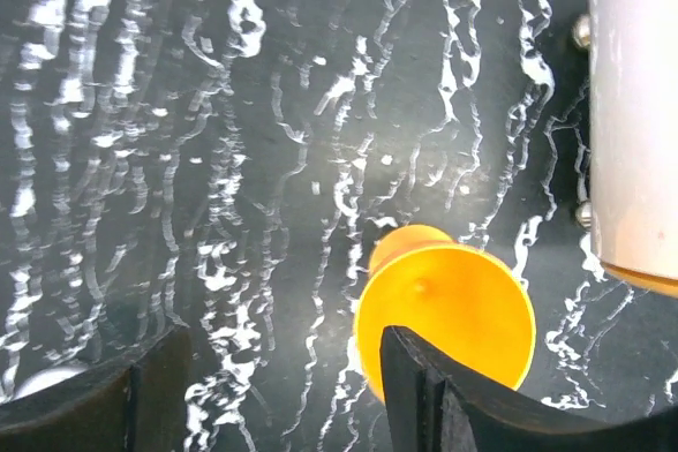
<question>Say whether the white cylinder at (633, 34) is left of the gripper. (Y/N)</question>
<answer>N</answer>
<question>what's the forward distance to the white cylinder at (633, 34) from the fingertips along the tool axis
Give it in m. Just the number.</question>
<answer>0.125</answer>
